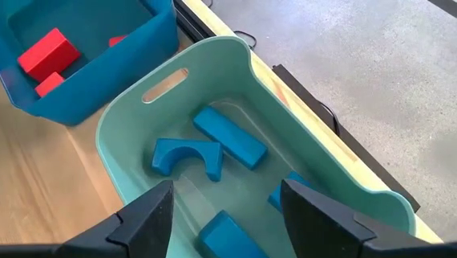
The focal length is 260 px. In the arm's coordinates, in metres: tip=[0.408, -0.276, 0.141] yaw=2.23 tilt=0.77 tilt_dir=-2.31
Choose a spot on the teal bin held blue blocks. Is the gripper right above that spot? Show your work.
Teal bin held blue blocks: at (220, 145)
Spot straight below the gripper: (242, 225)
Gap right in the image: about -0.017 m
Gap up in the image: about 0.068 m
Image right, in the arm's axes = (cos(yaw), sin(yaw)) = (cos(2.23), sin(2.23)) = (-0.612, 0.790)
Image up, in the arm's axes = (-sin(yaw), cos(yaw)) = (-0.790, -0.612)
Move = gap right * image right + gap up * image up = -0.017 * (-0.612, 0.790) + 0.068 * (-0.790, -0.612) = (-0.043, -0.055) m
Target = tip + move = (0.408, -0.276) + (-0.043, -0.055) = (0.365, -0.331) m
Distance to move = sqrt((-0.043)^2 + (-0.055)^2) = 0.070 m
Lined up (within 0.02 m)? 0.070 >= 0.02, so no
